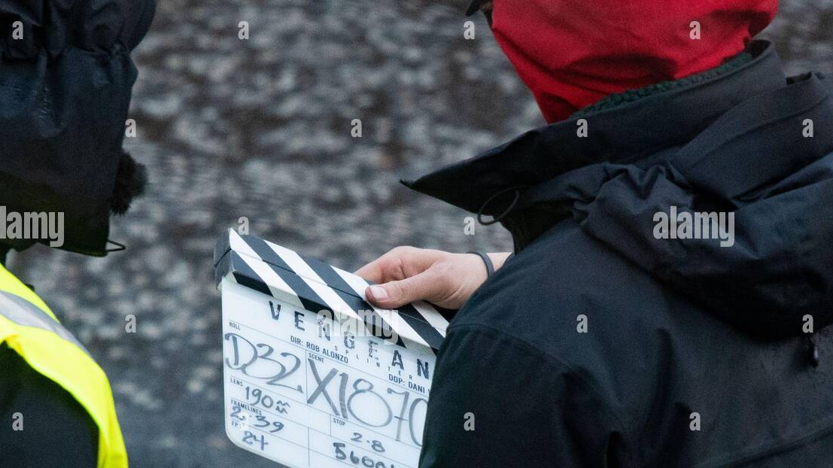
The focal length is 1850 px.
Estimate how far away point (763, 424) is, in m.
1.837
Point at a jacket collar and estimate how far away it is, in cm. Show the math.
Location: (602, 140)
Endpoints: (417, 189), (781, 69)
Span in pixels = √((781 − 417)² + (189 − 69)²) = 383 px
Actual span ≈ 39.0 cm
Depth = focal length × actual span ÷ span in pixels = 1850 × 39.0 ÷ 383 = 188.4 cm
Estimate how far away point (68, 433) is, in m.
1.897
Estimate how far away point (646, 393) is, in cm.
179.8
